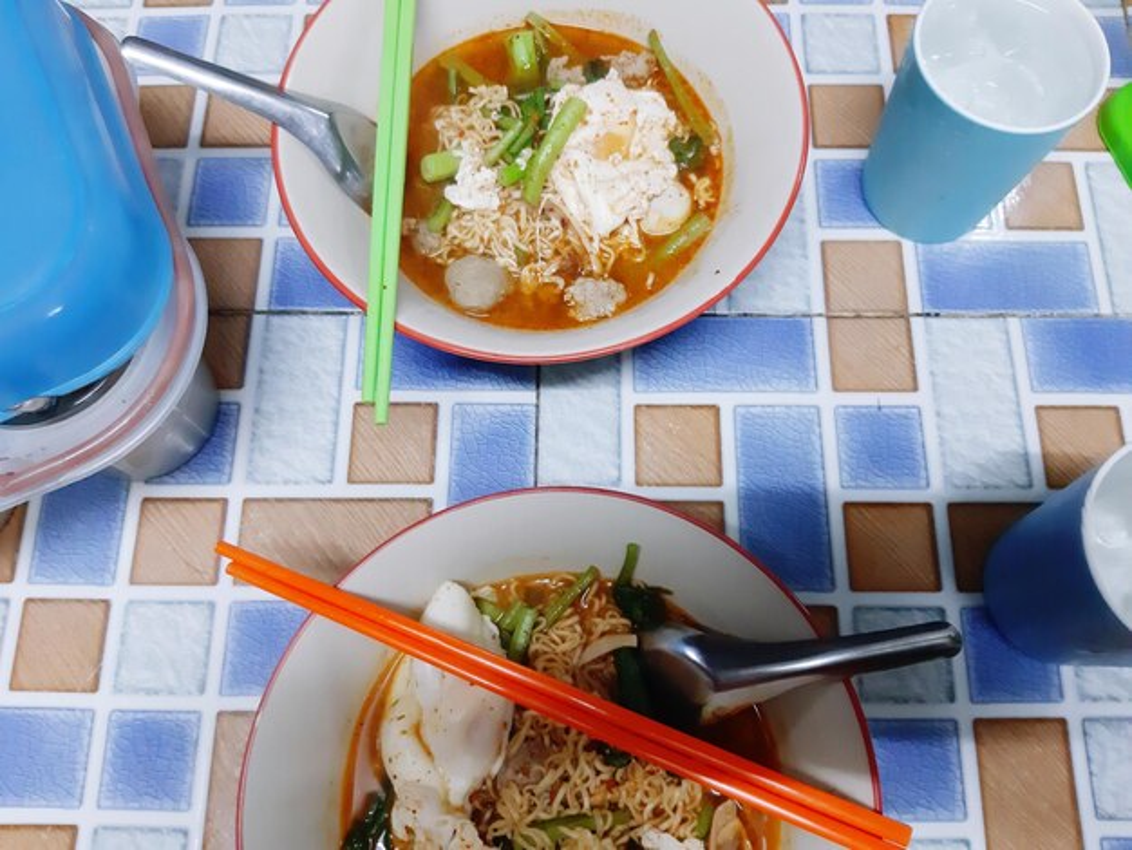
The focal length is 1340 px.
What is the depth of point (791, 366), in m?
0.52
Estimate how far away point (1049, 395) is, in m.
0.52
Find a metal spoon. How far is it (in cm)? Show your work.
Position in the image: (774, 666)
Edge pixels: (648, 673), (959, 644)
Size in pixels = sqrt((959 - 648)**2 + (673 - 644)**2) = 312 px
Actual size ~ 9.5 cm
Distance from the camera = focal length * actual size / size in pixels = 1340 * 9.5 / 312 = 40.8 cm
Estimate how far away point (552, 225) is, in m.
0.53
